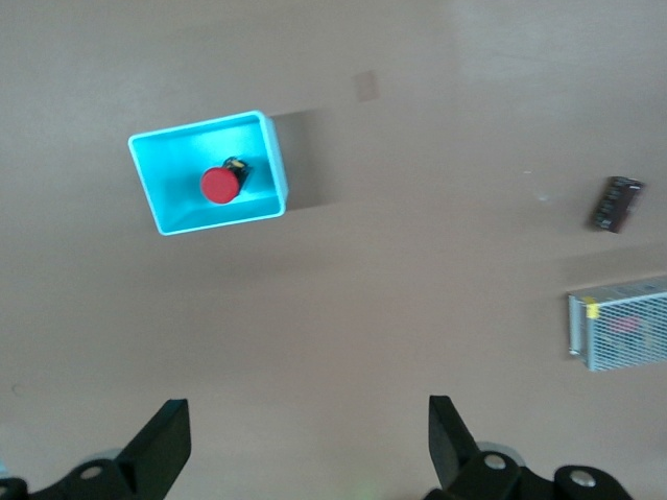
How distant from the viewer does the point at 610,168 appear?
459 millimetres

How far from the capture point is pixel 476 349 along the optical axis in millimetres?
551

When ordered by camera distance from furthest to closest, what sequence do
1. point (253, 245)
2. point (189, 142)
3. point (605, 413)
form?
point (605, 413) → point (253, 245) → point (189, 142)

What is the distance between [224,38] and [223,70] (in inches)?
1.28

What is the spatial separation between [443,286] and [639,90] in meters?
0.302

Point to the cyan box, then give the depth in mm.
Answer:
(171, 212), 468 mm

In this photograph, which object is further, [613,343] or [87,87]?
[613,343]

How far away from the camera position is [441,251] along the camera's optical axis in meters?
0.506

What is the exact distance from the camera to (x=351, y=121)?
46.0 centimetres

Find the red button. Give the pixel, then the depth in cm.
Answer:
(218, 185), 41.4 cm

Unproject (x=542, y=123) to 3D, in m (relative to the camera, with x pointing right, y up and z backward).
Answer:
(0.233, 0.141, -0.447)

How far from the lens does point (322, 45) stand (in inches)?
17.12

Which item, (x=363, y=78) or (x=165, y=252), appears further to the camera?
(x=165, y=252)

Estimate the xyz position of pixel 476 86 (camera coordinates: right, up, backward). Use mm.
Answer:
(156, 179, -439)

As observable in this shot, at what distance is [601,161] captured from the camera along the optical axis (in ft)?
1.499

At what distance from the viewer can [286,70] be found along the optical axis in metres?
0.446

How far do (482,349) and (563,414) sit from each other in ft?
0.555

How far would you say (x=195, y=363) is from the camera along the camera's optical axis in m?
0.586

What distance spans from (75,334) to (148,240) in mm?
197
